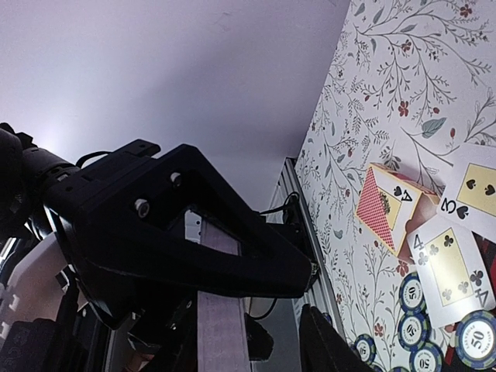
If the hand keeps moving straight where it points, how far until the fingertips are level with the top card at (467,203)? about 68 millimeters
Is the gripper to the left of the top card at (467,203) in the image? yes
